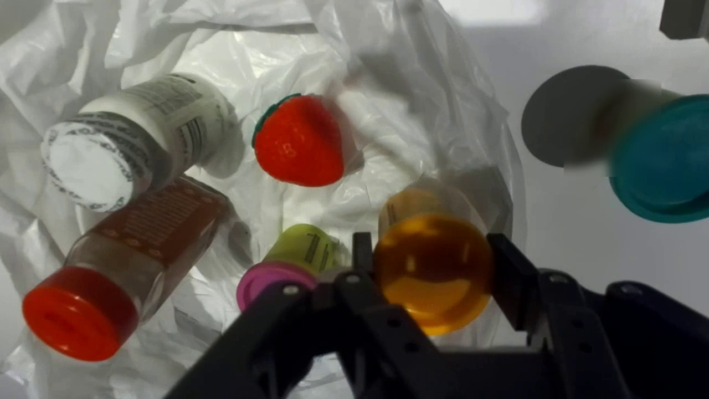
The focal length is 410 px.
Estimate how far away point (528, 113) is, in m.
0.208
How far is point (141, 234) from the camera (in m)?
0.204
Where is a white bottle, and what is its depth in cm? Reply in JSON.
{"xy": [148, 129], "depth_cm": 17.1}
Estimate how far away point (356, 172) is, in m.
0.237
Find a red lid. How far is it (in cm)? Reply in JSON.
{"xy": [80, 312], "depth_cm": 17.2}
